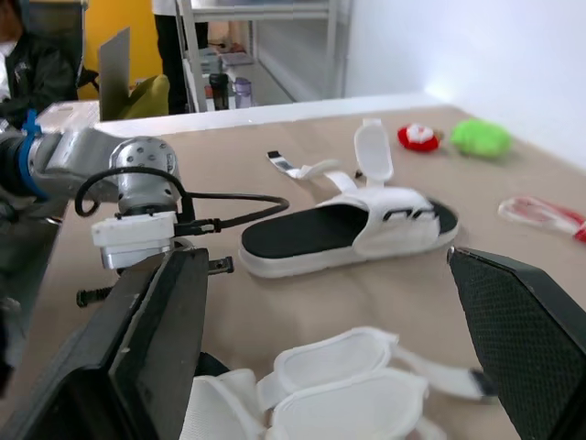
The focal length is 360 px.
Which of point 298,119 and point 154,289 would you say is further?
point 298,119

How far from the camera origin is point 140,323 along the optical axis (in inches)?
2.44

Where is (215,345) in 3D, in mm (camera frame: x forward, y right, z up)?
(284, -61, -98)

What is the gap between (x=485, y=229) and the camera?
1.386 ft

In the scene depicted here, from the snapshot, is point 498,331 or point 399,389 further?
point 399,389

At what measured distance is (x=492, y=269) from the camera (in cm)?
8.2

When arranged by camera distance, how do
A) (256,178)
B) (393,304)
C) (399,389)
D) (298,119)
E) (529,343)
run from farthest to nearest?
(298,119) → (256,178) → (393,304) → (399,389) → (529,343)

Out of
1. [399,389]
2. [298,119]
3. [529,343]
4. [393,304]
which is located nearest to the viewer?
[529,343]

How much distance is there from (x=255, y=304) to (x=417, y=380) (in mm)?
146

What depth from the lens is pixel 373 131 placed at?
1.467 ft

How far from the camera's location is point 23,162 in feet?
1.012

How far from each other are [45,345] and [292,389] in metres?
0.205

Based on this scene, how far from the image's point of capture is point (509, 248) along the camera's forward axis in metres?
0.391

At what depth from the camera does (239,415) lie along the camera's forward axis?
0.215 m

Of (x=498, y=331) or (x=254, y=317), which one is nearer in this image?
(x=498, y=331)

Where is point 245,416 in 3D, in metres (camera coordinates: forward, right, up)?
(0.216, -0.028, -0.118)

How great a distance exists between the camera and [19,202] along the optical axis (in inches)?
13.30

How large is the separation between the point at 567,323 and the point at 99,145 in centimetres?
35.0

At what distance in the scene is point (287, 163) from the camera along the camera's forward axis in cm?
55.3

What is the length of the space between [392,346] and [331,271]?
11.9cm

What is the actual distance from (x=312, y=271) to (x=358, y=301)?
0.179ft

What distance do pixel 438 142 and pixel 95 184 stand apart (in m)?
0.514

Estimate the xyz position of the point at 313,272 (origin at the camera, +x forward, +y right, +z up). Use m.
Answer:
(0.353, 0.020, -0.050)
